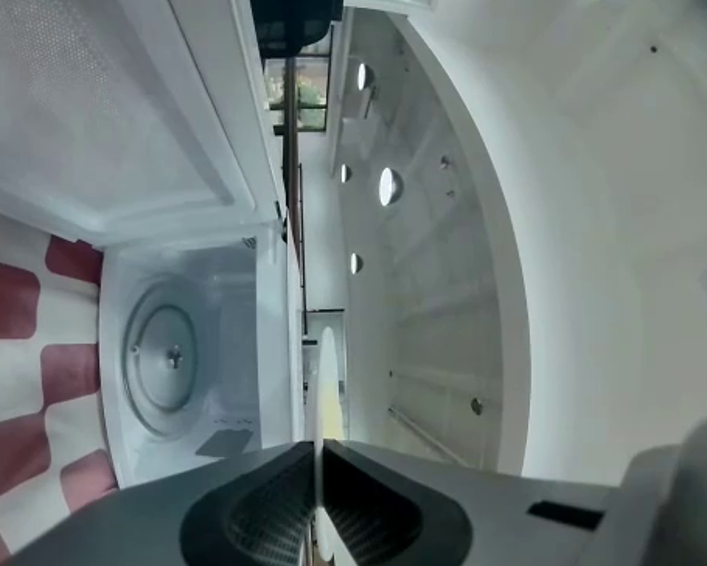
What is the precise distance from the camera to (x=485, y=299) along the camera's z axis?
9.923 feet

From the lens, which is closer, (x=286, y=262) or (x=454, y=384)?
(x=286, y=262)

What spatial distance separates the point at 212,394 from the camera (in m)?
0.386

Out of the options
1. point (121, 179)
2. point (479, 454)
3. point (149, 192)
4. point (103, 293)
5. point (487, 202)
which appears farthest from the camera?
point (479, 454)

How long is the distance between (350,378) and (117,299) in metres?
5.917

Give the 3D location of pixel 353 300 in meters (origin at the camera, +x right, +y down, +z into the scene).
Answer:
(0.008, 0.454, 6.044)

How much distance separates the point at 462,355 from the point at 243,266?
3.713m

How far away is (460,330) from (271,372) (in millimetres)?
3778

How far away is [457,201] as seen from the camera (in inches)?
135.65

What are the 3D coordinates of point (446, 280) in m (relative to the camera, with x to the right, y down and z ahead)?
(1.543, -0.062, 3.884)

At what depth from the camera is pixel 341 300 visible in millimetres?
6144

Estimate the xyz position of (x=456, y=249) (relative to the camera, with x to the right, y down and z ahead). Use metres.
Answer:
(1.581, -0.536, 3.618)

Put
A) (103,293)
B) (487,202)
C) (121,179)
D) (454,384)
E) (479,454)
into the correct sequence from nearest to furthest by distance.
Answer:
(121,179) → (103,293) → (487,202) → (479,454) → (454,384)

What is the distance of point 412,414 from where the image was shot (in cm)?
457.5

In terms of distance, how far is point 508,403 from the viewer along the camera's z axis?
1.131m

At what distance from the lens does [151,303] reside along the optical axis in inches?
9.63

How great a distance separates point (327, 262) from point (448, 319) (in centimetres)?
352.5

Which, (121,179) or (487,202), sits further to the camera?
(487,202)

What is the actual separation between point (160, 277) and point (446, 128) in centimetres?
417.6

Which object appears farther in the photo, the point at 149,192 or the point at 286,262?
the point at 286,262

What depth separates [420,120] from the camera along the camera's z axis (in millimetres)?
3840

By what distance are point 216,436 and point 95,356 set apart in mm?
238

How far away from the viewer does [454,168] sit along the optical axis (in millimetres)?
3308
